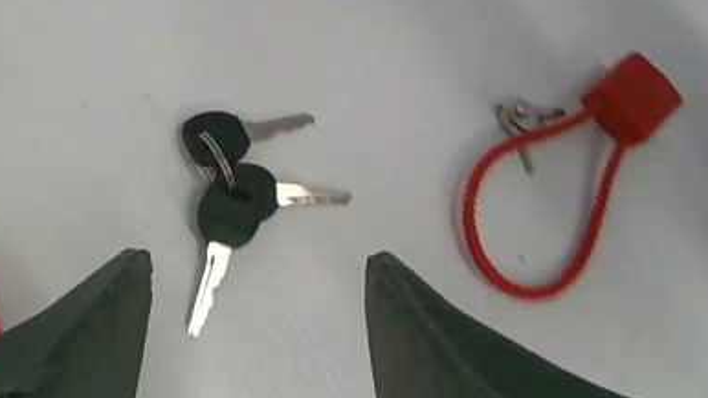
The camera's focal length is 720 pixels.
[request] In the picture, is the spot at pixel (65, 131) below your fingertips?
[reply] No.
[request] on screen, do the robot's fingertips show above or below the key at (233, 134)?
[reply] The robot's fingertips appear below the key at (233, 134) in the photo.
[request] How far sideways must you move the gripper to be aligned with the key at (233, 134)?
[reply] Roughly 10 millimeters left.
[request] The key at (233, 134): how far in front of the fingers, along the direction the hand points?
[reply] Roughly 96 millimeters.
